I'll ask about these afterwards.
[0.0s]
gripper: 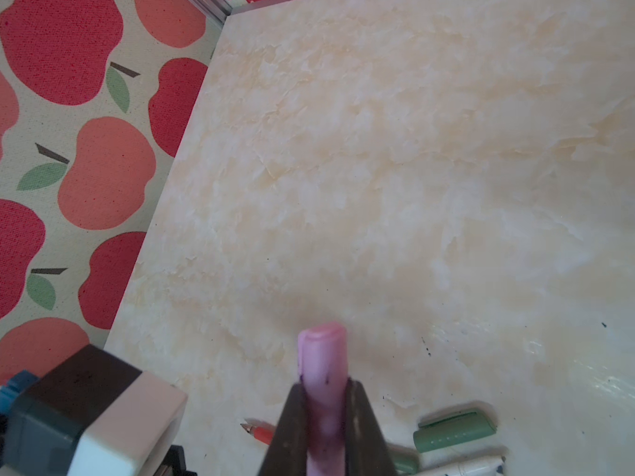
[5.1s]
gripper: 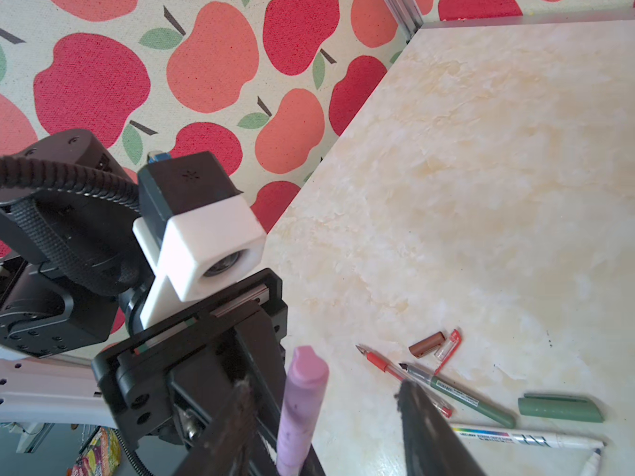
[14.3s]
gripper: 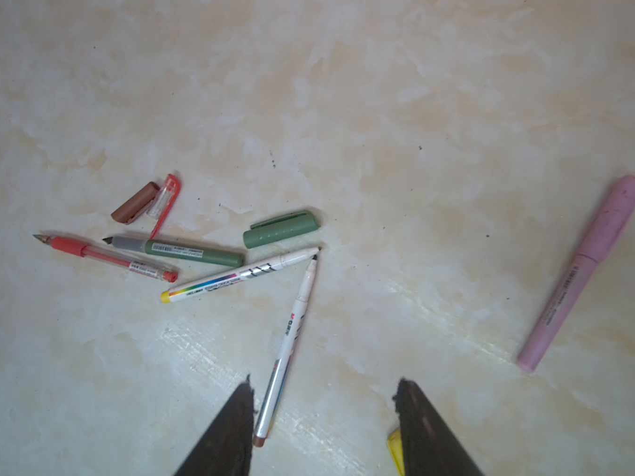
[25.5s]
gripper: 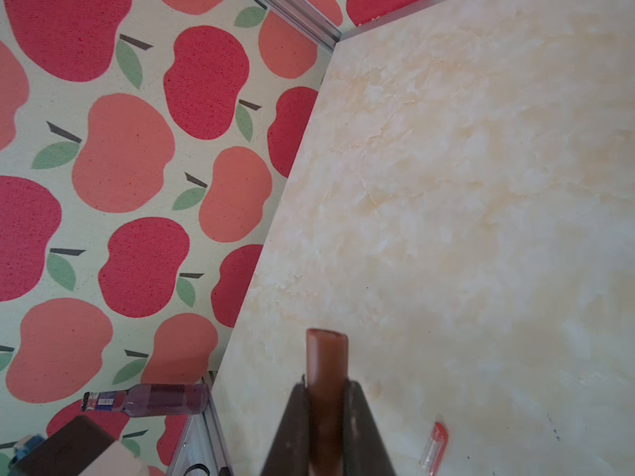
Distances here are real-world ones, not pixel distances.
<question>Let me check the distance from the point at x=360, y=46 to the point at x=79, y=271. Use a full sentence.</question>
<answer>The distance separating the point at x=360, y=46 and the point at x=79, y=271 is roughly 0.599m.</answer>
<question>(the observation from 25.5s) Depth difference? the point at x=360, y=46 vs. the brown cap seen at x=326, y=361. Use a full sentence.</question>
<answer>The difference in camera distance, the point at x=360, y=46 minus the brown cap seen at x=326, y=361, is 0.432m.</answer>
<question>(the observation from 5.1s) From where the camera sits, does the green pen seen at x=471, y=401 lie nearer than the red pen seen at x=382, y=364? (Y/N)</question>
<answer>Y.</answer>
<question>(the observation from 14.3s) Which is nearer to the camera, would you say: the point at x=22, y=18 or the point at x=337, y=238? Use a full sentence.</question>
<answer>Comparing the point at x=22, y=18 and the point at x=337, y=238, the smaller distance from the camera belongs to the point at x=337, y=238.</answer>
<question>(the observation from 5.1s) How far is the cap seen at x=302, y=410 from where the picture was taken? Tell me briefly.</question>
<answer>The cap seen at x=302, y=410 is at a depth of 0.102m.</answer>
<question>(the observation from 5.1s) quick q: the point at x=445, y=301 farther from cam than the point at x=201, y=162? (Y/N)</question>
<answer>Y.</answer>
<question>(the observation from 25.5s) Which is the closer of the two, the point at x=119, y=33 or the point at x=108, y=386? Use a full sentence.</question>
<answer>For the point at x=119, y=33 versus the point at x=108, y=386, closer to the camera is the point at x=119, y=33.</answer>
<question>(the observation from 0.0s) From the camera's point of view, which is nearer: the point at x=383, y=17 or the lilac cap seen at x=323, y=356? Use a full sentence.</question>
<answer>Of the point at x=383, y=17 and the lilac cap seen at x=323, y=356, the lower depth value goes to the lilac cap seen at x=323, y=356.</answer>
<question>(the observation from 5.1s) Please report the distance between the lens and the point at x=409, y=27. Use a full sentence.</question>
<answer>The distance from the camera to the point at x=409, y=27 comes out to 0.697m.</answer>
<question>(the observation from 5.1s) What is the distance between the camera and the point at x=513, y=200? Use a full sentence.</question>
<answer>The z-distance from the camera to the point at x=513, y=200 is 0.372m.</answer>
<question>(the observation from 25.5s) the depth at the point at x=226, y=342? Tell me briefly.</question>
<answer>The camera is separated from the point at x=226, y=342 by 0.733m.</answer>
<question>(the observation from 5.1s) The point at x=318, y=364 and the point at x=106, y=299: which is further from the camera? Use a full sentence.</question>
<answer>Between the point at x=318, y=364 and the point at x=106, y=299, the object deeper in the scene is the point at x=106, y=299.</answer>
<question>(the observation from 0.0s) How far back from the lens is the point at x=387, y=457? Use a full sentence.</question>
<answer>The camera sees the point at x=387, y=457 at a depth of 0.068m.</answer>
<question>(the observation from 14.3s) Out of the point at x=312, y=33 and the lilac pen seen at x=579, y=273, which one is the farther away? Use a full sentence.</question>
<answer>Of the point at x=312, y=33 and the lilac pen seen at x=579, y=273, the one with the larger depth is the point at x=312, y=33.</answer>
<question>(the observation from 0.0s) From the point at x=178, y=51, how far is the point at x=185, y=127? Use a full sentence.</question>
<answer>The vector from the point at x=178, y=51 to the point at x=185, y=127 has a length of 0.131m.</answer>
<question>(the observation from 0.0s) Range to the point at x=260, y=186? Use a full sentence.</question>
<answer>The distance between the lens and the point at x=260, y=186 is 0.420m.</answer>
